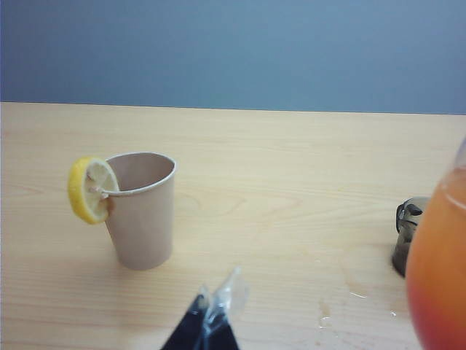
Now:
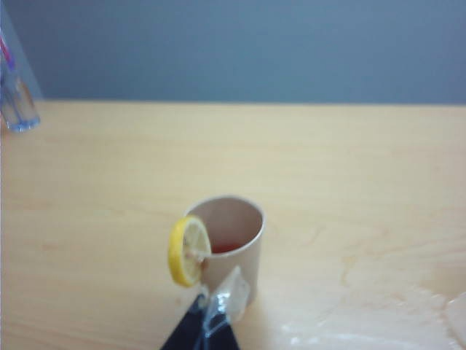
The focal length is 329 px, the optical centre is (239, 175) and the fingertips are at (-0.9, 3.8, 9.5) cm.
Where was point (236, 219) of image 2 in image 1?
[151, 173]
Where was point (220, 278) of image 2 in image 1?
[128, 223]
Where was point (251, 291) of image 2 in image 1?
[165, 248]
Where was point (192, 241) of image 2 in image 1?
[98, 179]
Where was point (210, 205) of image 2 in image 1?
[127, 160]
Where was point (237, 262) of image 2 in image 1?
[144, 202]
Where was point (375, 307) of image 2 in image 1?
[281, 258]
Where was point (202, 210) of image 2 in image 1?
[117, 165]
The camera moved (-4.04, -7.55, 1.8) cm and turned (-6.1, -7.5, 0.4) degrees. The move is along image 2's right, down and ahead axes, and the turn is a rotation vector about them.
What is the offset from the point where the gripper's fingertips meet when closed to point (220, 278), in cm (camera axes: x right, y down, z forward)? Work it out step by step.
Match in image 1: (128, 223)
Lens distortion: small
With the camera's turn undone = (128, 223) rotated by (6.1, 7.5, -0.4) degrees = (175, 187)
Shift in y = 187 − 278 = -91 px
Pixels from centre = 187 − 175 = 12 px
Depth = (focal length × move down − pixels from centre × move ahead) / shift = (329 × (-7.55) − 12 × 1.8) / (-91) = (-2483.95 − 21.6) / (-91) = -2505.55 / (-91) = 27.5 cm
Right of the camera = (x − centre x) × depth / focal length = (220 − 239) × 27.5 / 329 = -1.6 cm
Down from the camera = (y − centre y) × depth / focal length = (278 − 175) × 27.5 / 329 = 8.6 cm
Offset = (right, down, depth) − fingertips = (-1.6, 8.6, 27.5) − (-0.9, 3.8, 9.5) = (-0.7, 4.8, 18.0) cm
Would closing now pinch that exact spot? no
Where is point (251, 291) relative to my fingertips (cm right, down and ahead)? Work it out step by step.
Match in image 1: (165, 248)
Lens distortion: small
With the camera's turn undone = (165, 248) rotated by (6.1, 7.5, -0.4) degrees = (210, 211)
Shift in y = 211 − 291 = -80 px
Pixels from centre = 211 − 175 = 36 px
Depth = (focal length × move down − pixels from centre × move ahead) / shift = (329 × (-7.55) − 36 × 1.8) / (-80) = (-2483.95 − 64.8) / (-80) = -2548.75 / (-80) = 31.9 cm
Right of the camera = (x − centre x) × depth / focal length = (251 − 239) × 31.9 / 329 = 1.2 cm
Down from the camera = (y − centre y) × depth / focal length = (291 − 175) × 31.9 / 329 = 11.2 cm
Offset = (right, down, depth) − fingertips = (1.2, 11.2, 31.9) − (-0.9, 3.8, 9.5) = (2.1, 7.4, 22.4) cm
Would closing now pinch that exact spot? no
